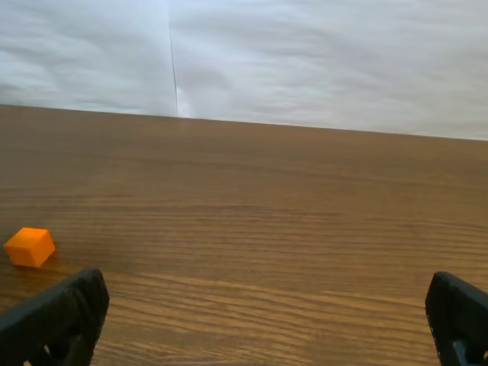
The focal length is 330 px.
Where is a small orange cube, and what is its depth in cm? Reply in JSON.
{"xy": [29, 245], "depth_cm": 31.3}
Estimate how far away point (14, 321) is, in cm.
6.9
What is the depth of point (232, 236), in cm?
37.1
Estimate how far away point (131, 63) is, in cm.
59.9
